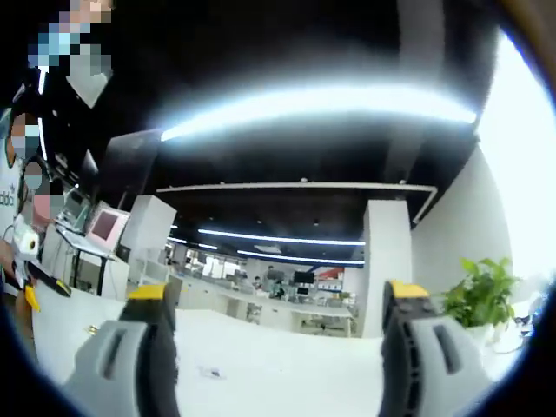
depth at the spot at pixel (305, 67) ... 139 centimeters.
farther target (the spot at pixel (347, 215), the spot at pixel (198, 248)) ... The spot at pixel (198, 248).
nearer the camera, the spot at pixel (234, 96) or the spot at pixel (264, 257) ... The spot at pixel (234, 96).
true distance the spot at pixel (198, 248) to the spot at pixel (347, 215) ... 448 centimeters.
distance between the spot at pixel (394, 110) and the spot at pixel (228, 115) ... 186 centimeters.
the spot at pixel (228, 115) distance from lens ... 185 centimeters.
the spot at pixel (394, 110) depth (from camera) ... 147 centimeters.
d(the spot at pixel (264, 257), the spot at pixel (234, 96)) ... 470 centimeters.
